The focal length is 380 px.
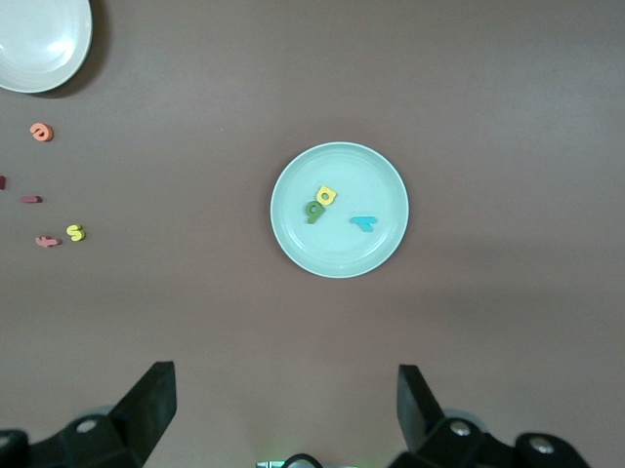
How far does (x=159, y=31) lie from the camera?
522 millimetres

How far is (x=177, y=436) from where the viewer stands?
26.50 inches

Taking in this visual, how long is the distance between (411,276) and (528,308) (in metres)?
0.196

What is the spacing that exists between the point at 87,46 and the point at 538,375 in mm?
846

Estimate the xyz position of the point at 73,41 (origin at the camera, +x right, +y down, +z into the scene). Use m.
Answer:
(-0.332, -0.267, 0.514)

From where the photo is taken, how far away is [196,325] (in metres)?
0.622

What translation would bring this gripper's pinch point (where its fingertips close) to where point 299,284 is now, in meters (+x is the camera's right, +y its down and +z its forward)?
(-0.014, 0.017, 0.435)

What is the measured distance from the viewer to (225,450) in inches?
26.64

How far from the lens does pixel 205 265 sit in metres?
0.597

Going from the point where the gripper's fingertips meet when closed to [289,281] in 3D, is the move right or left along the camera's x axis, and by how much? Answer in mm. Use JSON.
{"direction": "left", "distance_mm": 29}

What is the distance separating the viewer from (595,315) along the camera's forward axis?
596 mm

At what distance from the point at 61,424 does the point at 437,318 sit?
27.12 inches

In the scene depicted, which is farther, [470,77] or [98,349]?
[98,349]

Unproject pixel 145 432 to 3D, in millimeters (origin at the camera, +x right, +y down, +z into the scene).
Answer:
(-55, 65, 123)

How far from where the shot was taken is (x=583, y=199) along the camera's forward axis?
55.6 centimetres

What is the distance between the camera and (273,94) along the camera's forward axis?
53.6 centimetres

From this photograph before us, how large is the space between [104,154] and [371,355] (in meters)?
0.523

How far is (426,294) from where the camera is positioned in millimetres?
597

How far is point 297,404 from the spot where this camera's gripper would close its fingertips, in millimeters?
539

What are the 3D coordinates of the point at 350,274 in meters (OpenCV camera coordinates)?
(0.053, 0.059, 0.569)

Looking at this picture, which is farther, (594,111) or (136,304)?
(136,304)

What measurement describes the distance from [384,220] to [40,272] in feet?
1.829

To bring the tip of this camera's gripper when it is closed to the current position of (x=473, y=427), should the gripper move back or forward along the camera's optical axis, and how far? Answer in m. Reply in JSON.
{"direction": "back", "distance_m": 0.060}

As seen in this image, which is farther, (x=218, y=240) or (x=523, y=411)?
(x=523, y=411)

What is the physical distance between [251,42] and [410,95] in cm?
23.4
